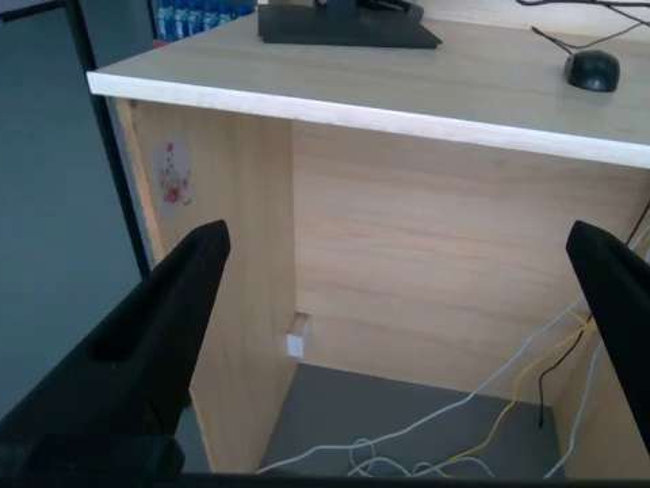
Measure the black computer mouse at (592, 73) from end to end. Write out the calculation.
Real size ≈ 4.2 cm
Endpoints: (592, 50), (592, 90)
Size in pixels = 90 − 50 = 40 px
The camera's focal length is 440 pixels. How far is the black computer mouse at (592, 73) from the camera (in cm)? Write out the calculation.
Distance from the camera = focal length × real size ÷ size in pixels = 440 × 4.2 ÷ 40 = 46.2 cm
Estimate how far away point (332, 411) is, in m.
1.151
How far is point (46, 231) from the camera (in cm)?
162.3
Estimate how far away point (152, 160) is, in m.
0.430
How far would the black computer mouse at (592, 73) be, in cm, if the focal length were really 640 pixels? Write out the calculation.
Distance from the camera = focal length × real size ÷ size in pixels = 640 × 4.2 ÷ 40 = 67.2 cm
